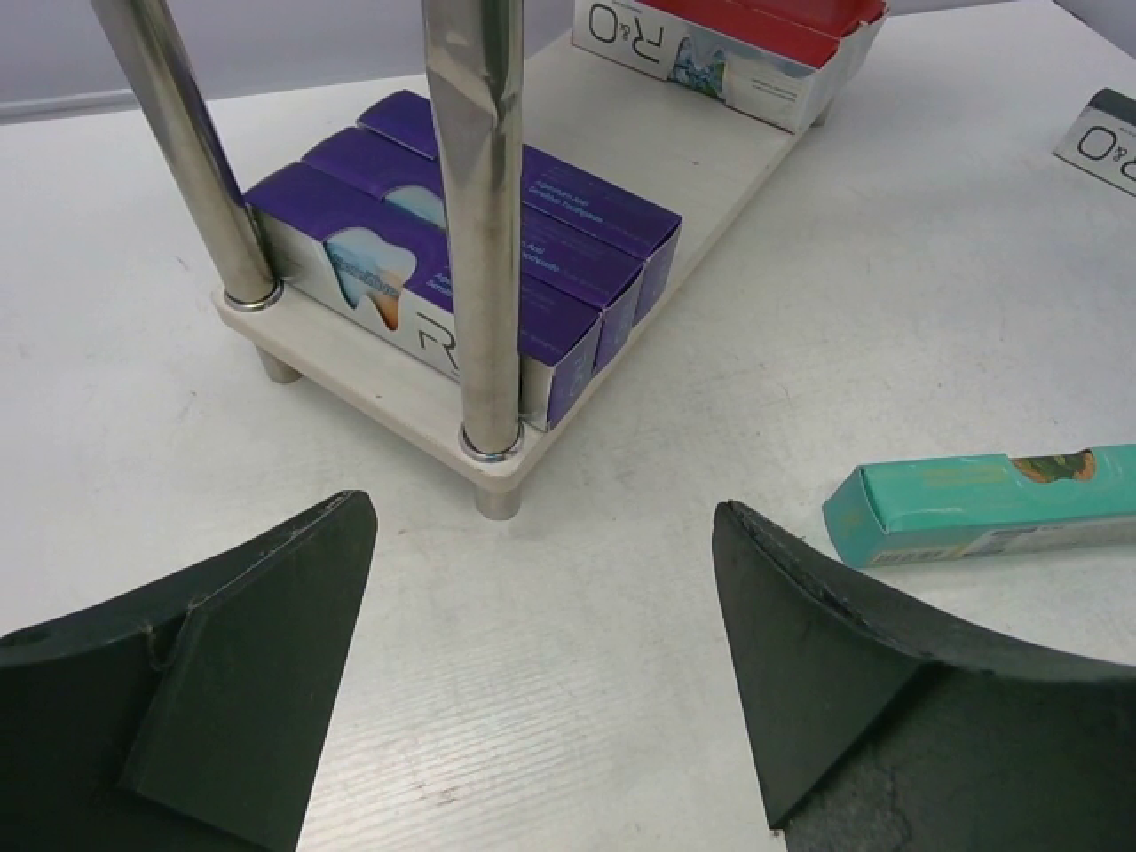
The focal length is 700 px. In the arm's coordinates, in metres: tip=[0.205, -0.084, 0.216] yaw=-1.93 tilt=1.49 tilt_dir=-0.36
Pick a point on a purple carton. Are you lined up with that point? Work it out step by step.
Purple carton: at (348, 249)
Spot straight below the gripper: (528, 724)
Offset right in the image ≈ -0.093 m
Offset up in the image ≈ 0.181 m
Image right, in the arm's axes = (cos(yaw), sin(yaw)) = (cos(-1.93), sin(-1.93)) = (-0.352, -0.936)
Image up, in the arm's axes = (-sin(yaw), cos(yaw)) = (0.936, -0.352)
Move = offset right · image right + offset up · image up = -0.093 · (-0.352, -0.936) + 0.181 · (0.936, -0.352) = (0.202, 0.023) m
New position = tip + move = (0.205, -0.084) + (0.202, 0.023) = (0.407, -0.061) m
Length of the move = √(0.202² + 0.023²) = 0.203 m
Lined up (within 0.02 m)? 0.203 ≥ 0.02, so no
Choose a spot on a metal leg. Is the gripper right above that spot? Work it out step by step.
Metal leg: at (210, 185)
Spot straight below the gripper: (528, 724)
Offset right in the image ≈ -0.152 m
Offset up in the image ≈ 0.191 m
Image right, in the arm's axes = (cos(yaw), sin(yaw)) = (cos(-1.93), sin(-1.93)) = (-0.352, -0.936)
Image up, in the arm's axes = (-sin(yaw), cos(yaw)) = (0.936, -0.352)
Move = offset right · image right + offset up · image up = -0.152 · (-0.352, -0.936) + 0.191 · (0.936, -0.352) = (0.232, 0.075) m
New position = tip + move = (0.205, -0.084) + (0.232, 0.075) = (0.437, -0.009) m
Length of the move = √(0.232² + 0.075²) = 0.244 m
Lined up (within 0.02 m)? 0.244 ≥ 0.02, so no
